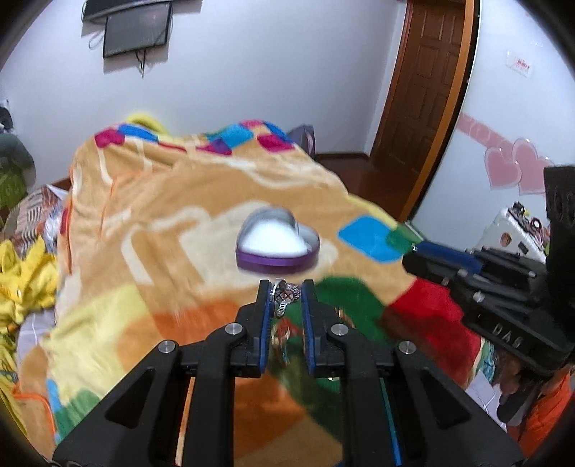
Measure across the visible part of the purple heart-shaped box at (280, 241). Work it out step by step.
Actual size ≈ 9.8 cm
Endpoints: (236, 238), (319, 244)
Size in pixels = √((319 − 236)² + (244 − 238)²) = 83 px
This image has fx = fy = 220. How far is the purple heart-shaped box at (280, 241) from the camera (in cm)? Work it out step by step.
Depth = focal length × actual size / size in pixels = 220 × 9.8 / 83 = 26.0 cm
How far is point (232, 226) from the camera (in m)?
0.312
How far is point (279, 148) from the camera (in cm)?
72.1
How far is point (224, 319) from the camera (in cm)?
20.0
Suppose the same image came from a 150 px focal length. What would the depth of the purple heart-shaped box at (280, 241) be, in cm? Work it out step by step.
Depth = focal length × actual size / size in pixels = 150 × 9.8 / 83 = 17.7 cm
